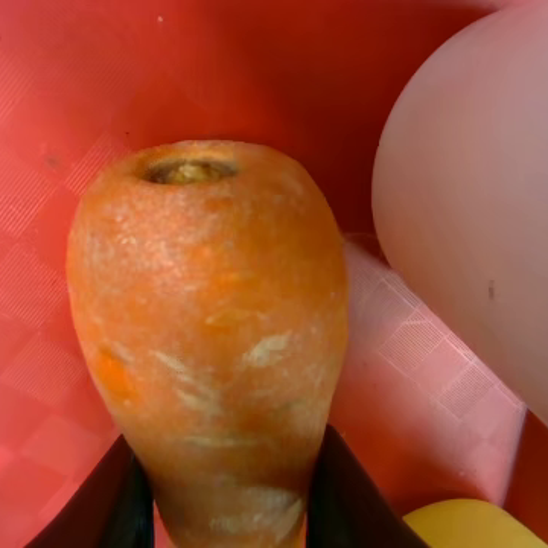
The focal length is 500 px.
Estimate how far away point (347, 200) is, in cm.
9.7
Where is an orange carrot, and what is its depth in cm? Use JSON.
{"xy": [207, 280], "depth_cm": 6.1}
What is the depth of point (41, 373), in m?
0.09
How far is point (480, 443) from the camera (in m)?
0.13
